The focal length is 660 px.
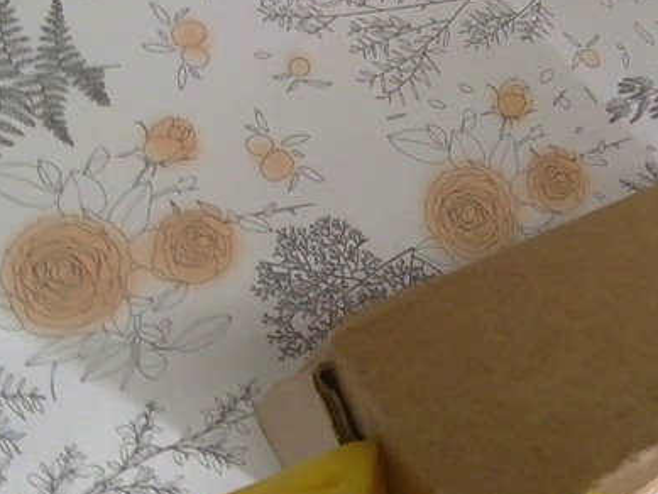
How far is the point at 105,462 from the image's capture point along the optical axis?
0.215 m

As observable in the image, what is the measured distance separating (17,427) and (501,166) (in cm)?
19.5

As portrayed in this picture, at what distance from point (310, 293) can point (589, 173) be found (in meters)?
0.130

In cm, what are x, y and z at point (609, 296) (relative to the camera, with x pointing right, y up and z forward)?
(4.0, -0.7, 9.0)

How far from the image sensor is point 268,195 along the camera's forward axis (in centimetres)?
24.5

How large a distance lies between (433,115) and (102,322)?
14.6 cm

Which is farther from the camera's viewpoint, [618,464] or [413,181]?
[413,181]

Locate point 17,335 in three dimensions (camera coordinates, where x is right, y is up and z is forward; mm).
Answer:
(-99, -28, 220)

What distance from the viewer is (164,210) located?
0.238 meters

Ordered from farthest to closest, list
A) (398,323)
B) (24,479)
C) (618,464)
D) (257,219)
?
(257,219)
(24,479)
(398,323)
(618,464)

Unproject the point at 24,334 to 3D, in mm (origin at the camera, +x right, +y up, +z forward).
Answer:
(-97, -28, 221)

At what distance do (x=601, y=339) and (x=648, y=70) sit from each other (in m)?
0.252

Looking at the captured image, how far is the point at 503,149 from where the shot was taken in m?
0.266

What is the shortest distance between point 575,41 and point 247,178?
16.2 centimetres

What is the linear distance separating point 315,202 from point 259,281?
0.036 m

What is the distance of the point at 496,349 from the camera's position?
85 mm

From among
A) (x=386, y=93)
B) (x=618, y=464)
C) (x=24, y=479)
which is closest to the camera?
(x=618, y=464)

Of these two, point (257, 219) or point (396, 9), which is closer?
point (257, 219)

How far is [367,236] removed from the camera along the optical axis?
0.248 meters

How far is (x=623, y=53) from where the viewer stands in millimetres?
290

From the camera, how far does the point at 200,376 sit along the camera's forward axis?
226mm

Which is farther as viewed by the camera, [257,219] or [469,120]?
[469,120]

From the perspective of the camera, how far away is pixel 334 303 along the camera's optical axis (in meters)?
0.239
